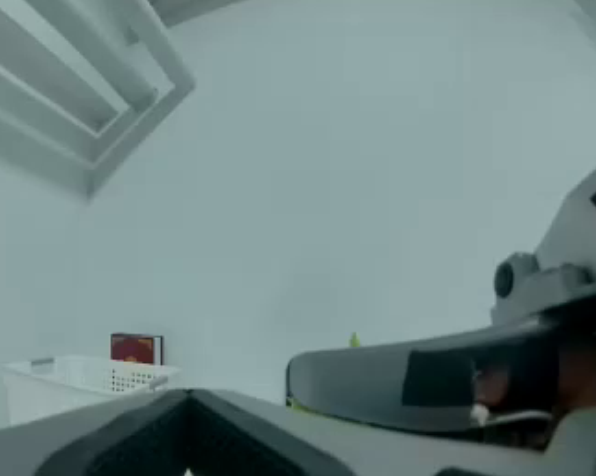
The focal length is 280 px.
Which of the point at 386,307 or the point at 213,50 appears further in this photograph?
the point at 213,50

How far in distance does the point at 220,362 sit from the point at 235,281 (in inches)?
9.48

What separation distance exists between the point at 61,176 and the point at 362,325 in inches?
46.33

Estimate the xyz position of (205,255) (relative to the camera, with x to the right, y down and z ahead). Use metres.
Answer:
(-0.274, 0.053, 0.815)

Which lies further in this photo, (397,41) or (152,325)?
(397,41)

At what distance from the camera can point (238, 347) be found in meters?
0.744

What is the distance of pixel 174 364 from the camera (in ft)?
2.364

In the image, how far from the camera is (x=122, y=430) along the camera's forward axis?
2.25 inches

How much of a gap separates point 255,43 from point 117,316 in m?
1.184

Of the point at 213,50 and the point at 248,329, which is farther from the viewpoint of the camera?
the point at 213,50

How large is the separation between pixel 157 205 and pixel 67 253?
1.402 feet

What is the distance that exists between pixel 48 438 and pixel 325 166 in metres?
0.894

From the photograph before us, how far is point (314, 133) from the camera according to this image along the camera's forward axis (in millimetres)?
911

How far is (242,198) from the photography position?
86.1 cm

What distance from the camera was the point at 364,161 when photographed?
88.5 cm

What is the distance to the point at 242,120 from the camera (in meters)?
0.932

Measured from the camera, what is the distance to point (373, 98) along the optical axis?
941mm

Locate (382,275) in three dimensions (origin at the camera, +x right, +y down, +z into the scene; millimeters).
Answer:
(234, 100, 804)

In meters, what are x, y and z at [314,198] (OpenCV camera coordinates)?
(0.051, -0.116, 0.858)

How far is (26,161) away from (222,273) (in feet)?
2.615

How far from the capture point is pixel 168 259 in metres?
0.810
